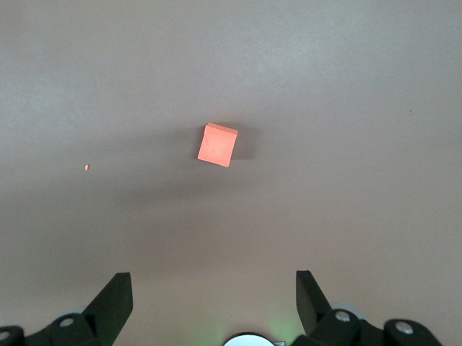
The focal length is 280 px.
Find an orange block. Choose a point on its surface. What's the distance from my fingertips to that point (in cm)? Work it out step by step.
Where the fingertips would meet: pixel (214, 275), depth ~ 16.4 cm
Orange block: pixel (219, 140), depth ~ 50.0 cm
Forward = object depth - fingertip depth = 50.0 - 16.4 = 33.6 cm
Right of the fingertips ~ -1.4 cm
Down from the fingertips ~ -12.0 cm
Straight-line distance = sqrt(forward**2 + right**2 + down**2) = sqrt(33.6**2 + (-1.4)**2 + (-12.0)**2) = 35.7 cm
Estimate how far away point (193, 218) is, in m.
0.614
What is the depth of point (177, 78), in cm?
52.8
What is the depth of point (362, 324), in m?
0.104
